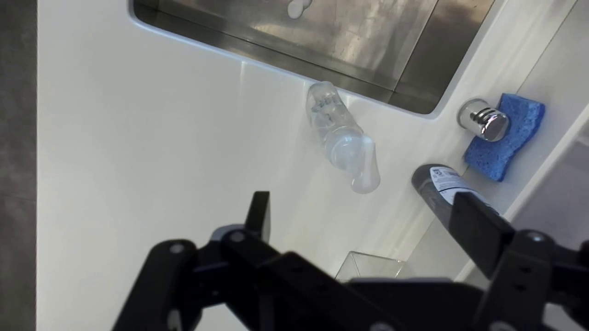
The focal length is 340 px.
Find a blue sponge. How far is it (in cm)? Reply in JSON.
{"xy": [520, 128], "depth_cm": 42.4}
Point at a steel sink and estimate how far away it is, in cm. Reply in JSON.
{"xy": [368, 37], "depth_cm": 57.4}
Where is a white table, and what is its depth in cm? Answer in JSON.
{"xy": [138, 151], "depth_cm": 44.8}
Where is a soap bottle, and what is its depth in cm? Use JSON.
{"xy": [439, 193], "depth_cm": 44.5}
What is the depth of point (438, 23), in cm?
57.4
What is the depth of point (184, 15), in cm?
52.3
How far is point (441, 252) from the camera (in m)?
0.539
